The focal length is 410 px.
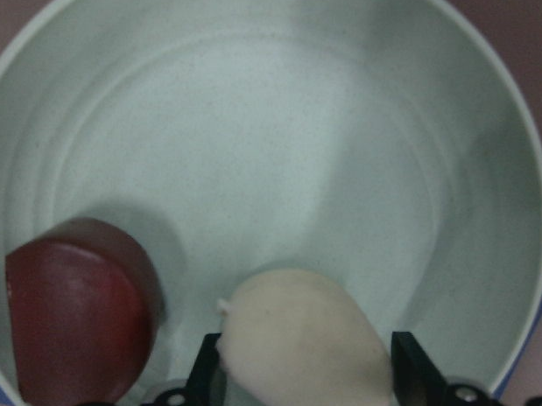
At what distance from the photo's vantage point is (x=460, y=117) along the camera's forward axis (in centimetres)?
14.0

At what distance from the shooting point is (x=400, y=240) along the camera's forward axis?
158 mm

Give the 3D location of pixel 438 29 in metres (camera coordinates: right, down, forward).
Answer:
(0.052, -0.054, 0.124)

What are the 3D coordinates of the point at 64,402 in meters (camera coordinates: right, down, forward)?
(-0.065, 0.063, 0.128)

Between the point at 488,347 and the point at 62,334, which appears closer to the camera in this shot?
the point at 62,334

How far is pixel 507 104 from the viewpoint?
5.04 inches

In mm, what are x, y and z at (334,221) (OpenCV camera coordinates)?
(25, 7, 156)

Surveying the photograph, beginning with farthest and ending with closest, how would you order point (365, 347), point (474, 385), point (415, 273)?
point (415, 273)
point (365, 347)
point (474, 385)

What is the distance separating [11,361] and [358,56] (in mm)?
162

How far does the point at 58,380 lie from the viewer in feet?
0.414

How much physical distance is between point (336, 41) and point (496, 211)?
0.083 metres

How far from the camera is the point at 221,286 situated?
0.160 m

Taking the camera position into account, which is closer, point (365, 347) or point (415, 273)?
point (365, 347)

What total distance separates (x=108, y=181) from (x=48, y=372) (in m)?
0.066

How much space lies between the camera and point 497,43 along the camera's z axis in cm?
14.6

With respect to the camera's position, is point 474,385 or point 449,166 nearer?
point 474,385

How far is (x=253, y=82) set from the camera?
144mm

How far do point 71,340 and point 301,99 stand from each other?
4.30 inches

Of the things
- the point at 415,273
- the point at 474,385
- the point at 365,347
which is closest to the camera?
the point at 474,385

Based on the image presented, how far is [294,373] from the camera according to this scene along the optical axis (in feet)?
0.430

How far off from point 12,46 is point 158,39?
0.042 metres

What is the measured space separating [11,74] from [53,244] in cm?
5.2

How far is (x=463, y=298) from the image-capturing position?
0.515ft
